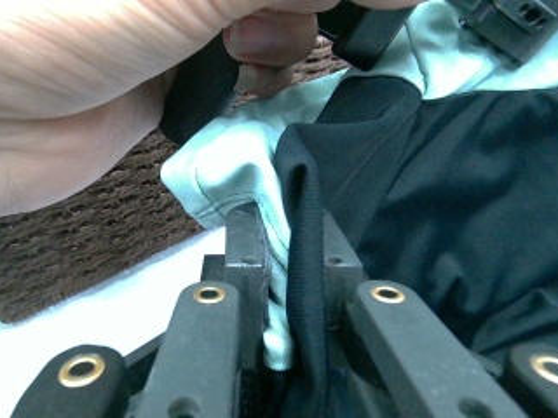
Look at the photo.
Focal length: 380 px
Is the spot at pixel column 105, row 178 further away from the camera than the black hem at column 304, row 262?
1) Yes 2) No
1)

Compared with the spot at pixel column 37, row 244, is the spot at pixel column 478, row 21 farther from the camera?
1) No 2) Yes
1)

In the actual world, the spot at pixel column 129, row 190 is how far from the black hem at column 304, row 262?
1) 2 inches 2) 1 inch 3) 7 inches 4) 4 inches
3)

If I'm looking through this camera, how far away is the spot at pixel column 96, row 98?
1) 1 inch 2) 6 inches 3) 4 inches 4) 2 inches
3)

